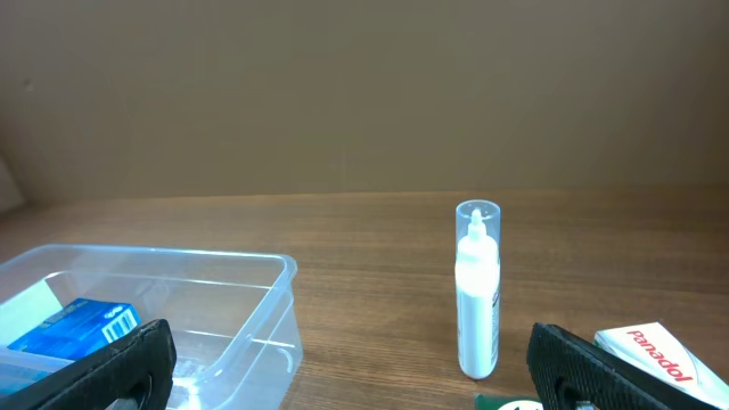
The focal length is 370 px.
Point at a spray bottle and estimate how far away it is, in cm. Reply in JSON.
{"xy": [476, 212], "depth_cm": 25.0}
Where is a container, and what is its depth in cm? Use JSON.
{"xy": [219, 292], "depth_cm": 34.6}
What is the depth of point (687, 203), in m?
0.49
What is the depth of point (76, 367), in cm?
6.6
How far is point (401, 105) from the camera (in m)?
0.58
